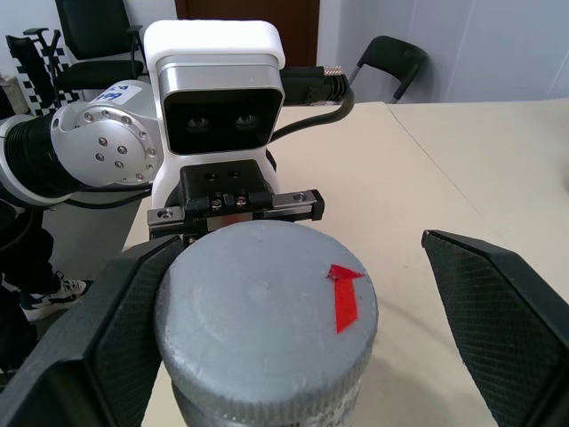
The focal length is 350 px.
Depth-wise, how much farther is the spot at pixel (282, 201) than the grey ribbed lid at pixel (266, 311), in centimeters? 8.2 centimeters, approximately.
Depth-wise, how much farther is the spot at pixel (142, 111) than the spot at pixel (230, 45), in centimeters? 8.9 centimeters, approximately.
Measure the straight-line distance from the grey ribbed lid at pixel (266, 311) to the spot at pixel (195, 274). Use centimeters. I'd say 1.9 centimeters.
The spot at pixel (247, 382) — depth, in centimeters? Approximately 6.0 centimeters.
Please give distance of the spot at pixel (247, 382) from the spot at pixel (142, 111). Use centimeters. 18.2 centimeters or so.
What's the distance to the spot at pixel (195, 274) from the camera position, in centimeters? The spot at pixel (195, 274) sits about 7.7 centimeters away.
